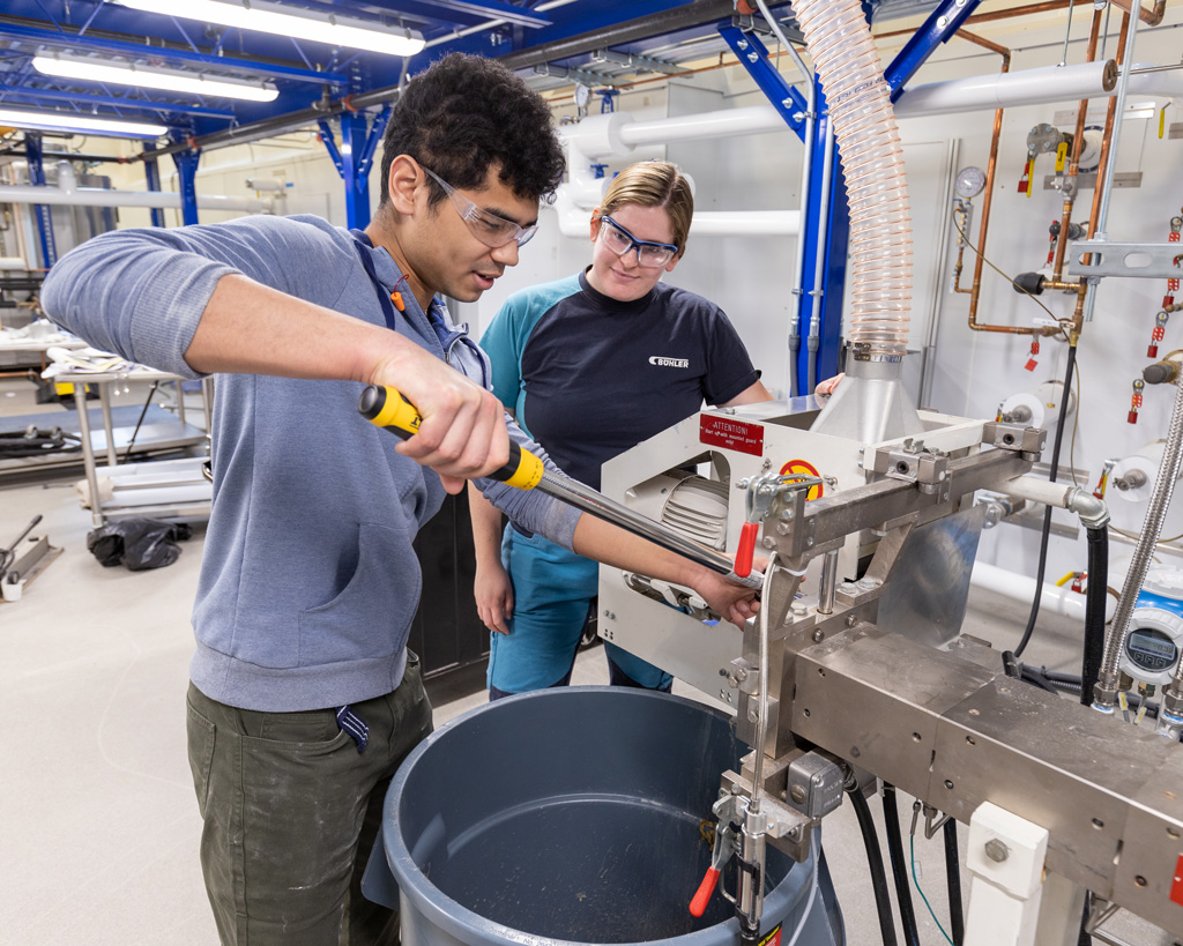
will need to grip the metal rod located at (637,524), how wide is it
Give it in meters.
0.019 meters.
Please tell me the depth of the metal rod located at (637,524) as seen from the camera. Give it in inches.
43.7 inches.
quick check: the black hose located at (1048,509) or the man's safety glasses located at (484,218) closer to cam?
The man's safety glasses.
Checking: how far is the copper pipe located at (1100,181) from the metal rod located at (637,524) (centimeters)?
180.2 centimeters.
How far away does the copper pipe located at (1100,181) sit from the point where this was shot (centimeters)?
234.3 centimeters.
